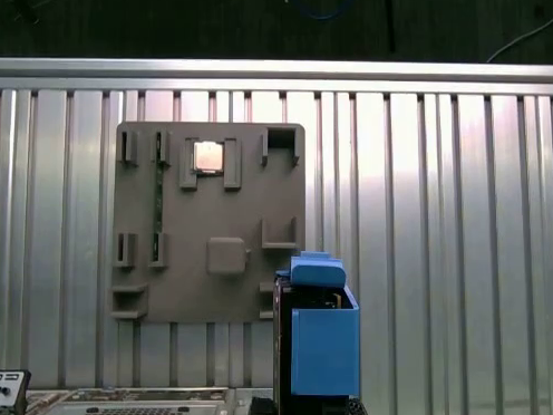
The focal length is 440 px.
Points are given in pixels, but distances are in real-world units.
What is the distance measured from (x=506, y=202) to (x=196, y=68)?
38.1 centimetres

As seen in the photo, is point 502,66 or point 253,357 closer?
point 253,357

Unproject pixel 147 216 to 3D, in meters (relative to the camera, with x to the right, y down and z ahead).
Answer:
(-0.137, 0.010, 0.471)

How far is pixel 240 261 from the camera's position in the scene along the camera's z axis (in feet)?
1.106

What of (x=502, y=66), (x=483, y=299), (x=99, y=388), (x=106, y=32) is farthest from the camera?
(x=106, y=32)

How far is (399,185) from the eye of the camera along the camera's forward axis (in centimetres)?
49.4

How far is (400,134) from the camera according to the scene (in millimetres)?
501

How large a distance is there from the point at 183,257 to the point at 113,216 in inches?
3.48

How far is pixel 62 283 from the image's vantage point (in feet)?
1.542

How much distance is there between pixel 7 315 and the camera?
18.28 inches

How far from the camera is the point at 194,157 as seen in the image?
1.544ft

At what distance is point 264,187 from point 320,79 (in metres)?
0.143

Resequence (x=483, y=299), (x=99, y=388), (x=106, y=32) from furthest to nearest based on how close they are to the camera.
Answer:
(x=106, y=32), (x=483, y=299), (x=99, y=388)

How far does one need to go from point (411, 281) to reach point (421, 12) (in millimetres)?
1174

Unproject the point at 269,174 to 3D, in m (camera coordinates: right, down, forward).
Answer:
(-0.008, -0.035, 0.483)

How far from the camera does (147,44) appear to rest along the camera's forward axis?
134.9cm

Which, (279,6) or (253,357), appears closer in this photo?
(253,357)

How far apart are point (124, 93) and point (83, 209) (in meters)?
0.137

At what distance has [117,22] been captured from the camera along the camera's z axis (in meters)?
1.355

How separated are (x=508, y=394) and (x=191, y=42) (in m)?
1.238

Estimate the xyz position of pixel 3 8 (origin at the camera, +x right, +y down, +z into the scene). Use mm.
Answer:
(-821, -599, 1354)

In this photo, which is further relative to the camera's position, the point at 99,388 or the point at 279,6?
the point at 279,6

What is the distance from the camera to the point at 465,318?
1.569ft
